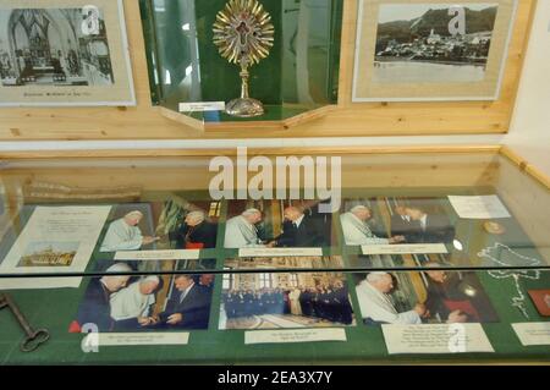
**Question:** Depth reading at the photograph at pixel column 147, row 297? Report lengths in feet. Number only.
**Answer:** 4.4

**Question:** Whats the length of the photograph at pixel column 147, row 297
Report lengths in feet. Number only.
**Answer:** 0.8

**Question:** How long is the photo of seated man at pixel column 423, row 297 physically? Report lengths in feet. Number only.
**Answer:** 0.8

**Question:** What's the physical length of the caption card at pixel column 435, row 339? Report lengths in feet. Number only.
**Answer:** 0.6

